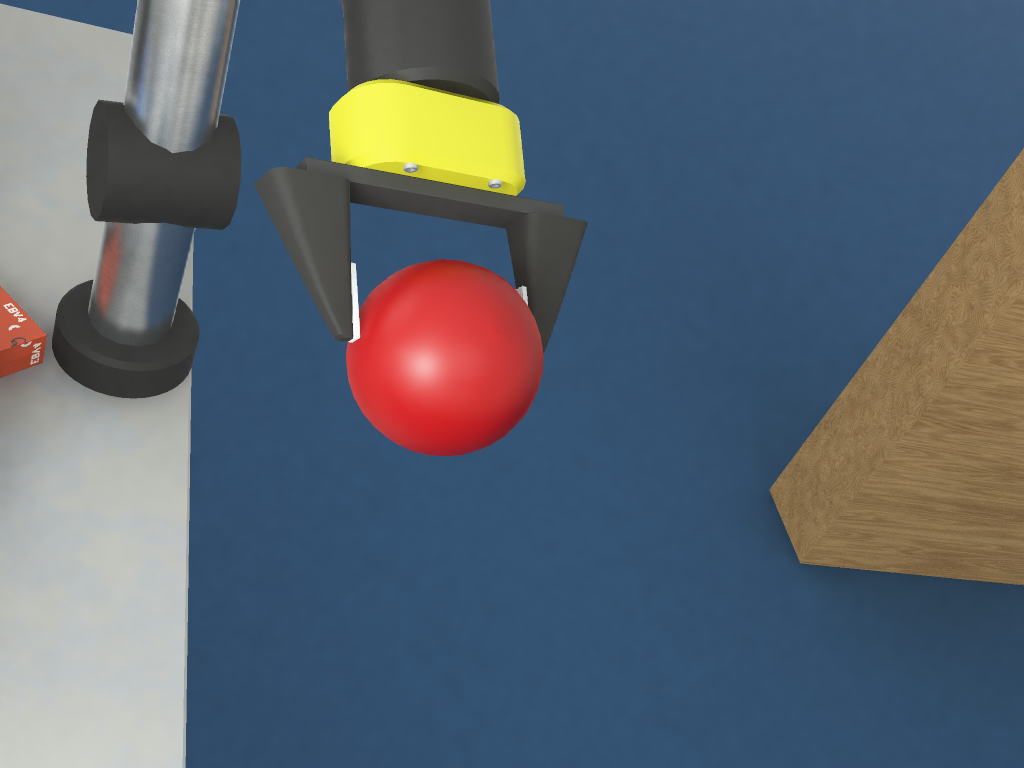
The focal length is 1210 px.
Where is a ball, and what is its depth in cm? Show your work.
Pixel: (445, 358)
Endpoints: (411, 450), (478, 266)
Apparent size = √((478 - 411)² + (450 - 266)²) = 196 px
Real size ≈ 6.4 cm
Depth = focal length × real size / apparent size = 1210 × 6.4 / 196 = 39.5 cm
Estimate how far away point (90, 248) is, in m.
0.95
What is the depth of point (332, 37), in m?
2.91
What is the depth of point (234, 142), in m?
0.76
